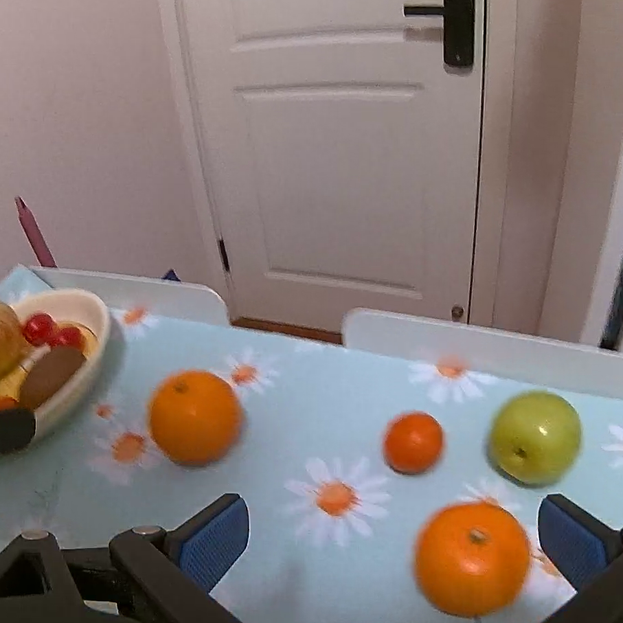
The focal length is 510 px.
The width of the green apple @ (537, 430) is 0.05 m.
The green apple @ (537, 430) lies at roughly 0.27 m from the camera.
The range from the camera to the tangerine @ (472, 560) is 0.22 m.
